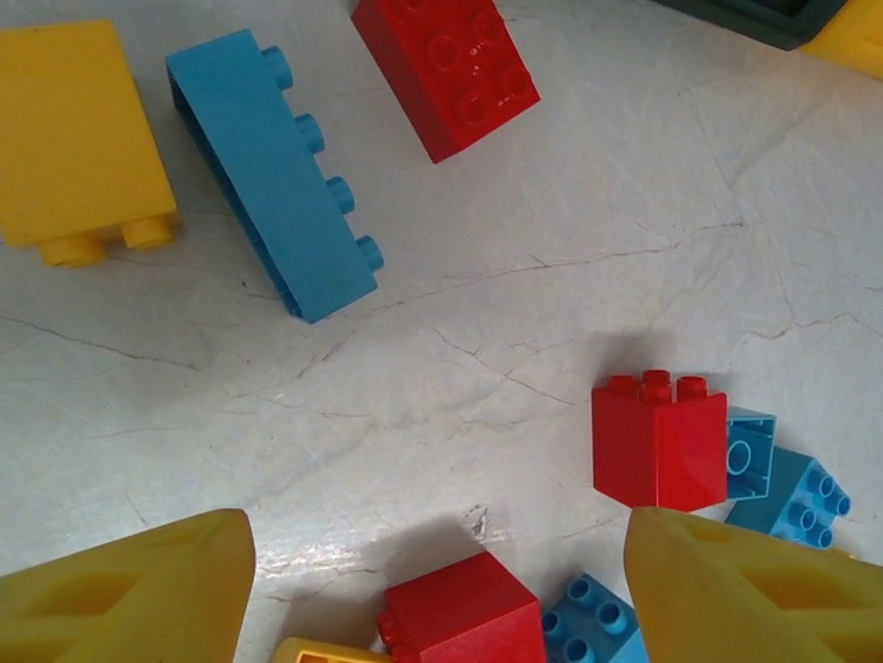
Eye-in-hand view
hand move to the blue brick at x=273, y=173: left 4 cm / up 5 cm / forward 6 cm
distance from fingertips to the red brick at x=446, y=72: 12 cm
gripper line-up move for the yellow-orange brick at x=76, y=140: left 7 cm / up 6 cm
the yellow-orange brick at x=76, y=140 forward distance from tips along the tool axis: 4 cm
